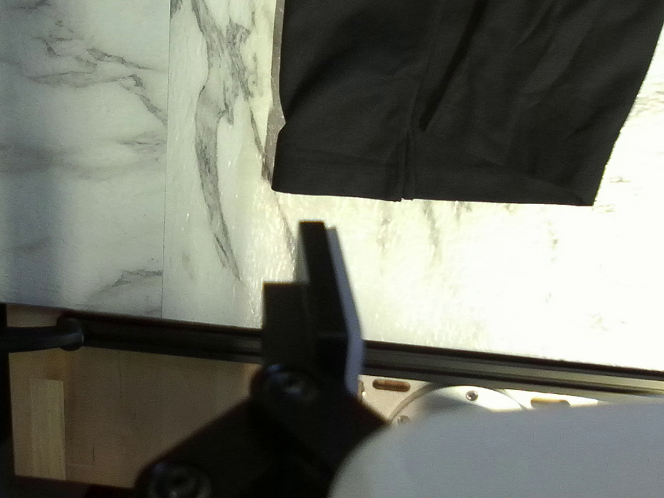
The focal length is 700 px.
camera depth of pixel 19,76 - 50.4 cm
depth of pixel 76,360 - 57.1 cm
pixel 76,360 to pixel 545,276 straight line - 37.7 cm
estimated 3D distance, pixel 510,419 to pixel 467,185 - 44.8 cm
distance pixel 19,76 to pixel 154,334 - 22.3 cm
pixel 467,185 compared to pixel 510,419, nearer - pixel 510,419
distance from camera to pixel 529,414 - 8.0 cm
